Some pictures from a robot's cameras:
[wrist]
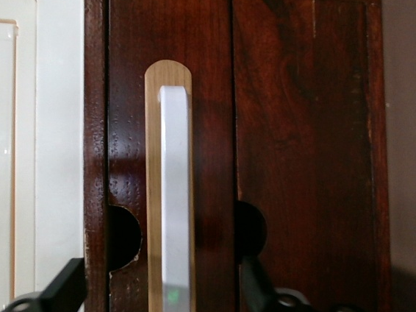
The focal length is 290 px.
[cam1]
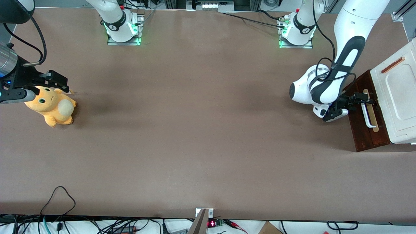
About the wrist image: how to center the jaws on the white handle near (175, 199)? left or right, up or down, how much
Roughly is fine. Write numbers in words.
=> right eight millimetres; up thirty-four millimetres
